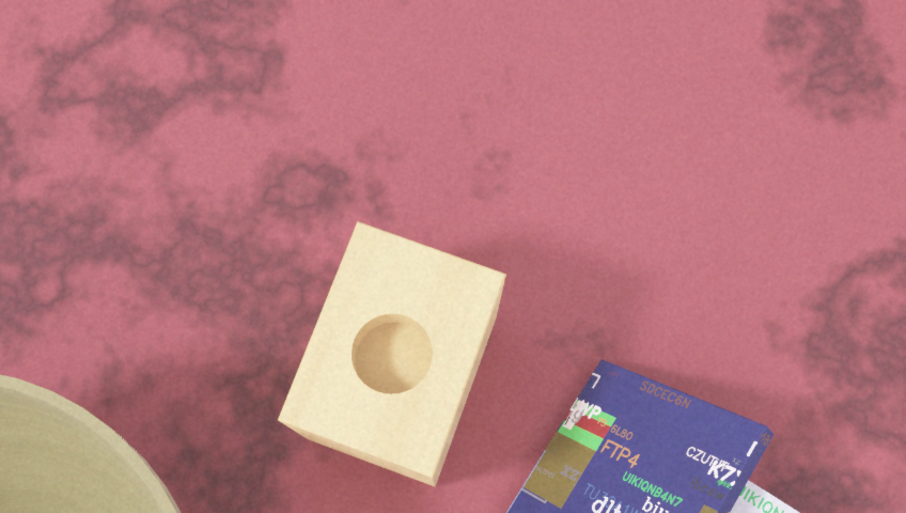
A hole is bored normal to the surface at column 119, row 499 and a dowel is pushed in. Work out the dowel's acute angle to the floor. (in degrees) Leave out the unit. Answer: 33
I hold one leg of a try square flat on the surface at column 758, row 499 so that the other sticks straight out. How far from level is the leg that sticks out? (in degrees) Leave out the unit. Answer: 90
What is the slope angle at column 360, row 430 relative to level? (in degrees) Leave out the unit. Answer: 0
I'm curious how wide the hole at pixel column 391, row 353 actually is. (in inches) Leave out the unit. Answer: 1.0
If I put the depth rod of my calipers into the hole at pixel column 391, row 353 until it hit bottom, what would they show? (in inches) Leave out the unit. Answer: 0.6
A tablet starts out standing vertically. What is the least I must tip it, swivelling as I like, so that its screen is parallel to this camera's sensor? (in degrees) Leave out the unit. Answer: 76
